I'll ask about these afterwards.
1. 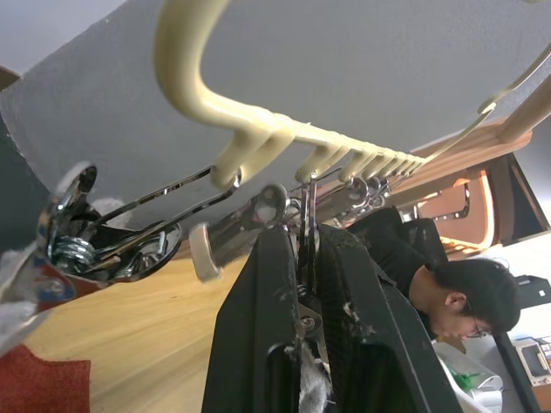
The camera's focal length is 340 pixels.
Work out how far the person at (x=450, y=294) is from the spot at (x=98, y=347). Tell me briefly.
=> approx 830 millimetres
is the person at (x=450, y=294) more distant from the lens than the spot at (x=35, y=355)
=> yes
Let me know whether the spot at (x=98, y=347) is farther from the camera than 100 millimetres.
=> yes
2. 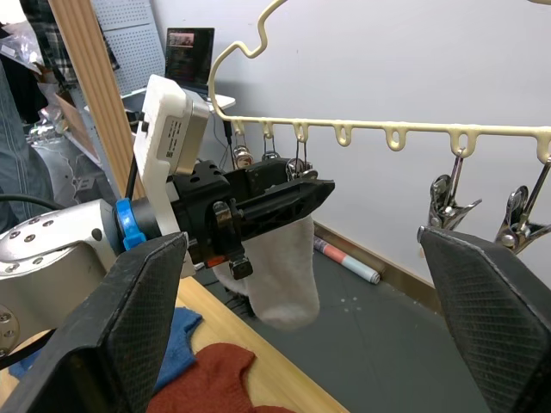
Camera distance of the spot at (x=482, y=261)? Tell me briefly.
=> It's about 74 millimetres away.
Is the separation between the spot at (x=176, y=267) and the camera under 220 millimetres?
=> yes
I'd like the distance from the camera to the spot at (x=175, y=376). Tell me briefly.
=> Around 340 millimetres.
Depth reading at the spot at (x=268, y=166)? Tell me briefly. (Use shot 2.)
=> I'd estimate 226 millimetres.
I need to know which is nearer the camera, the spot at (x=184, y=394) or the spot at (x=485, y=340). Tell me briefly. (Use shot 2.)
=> The nearer one is the spot at (x=485, y=340).
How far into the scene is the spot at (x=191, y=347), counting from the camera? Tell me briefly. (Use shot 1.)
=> 389 millimetres from the camera.
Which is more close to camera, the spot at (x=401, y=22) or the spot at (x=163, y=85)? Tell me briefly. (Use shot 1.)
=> It looks like the spot at (x=163, y=85) is nearer.
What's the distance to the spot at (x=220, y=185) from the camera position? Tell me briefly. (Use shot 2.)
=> Estimated at 184 millimetres.
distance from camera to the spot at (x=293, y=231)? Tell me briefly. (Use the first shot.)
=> I'd say 97 millimetres.
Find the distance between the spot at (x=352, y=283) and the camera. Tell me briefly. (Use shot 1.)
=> That's 68 millimetres.
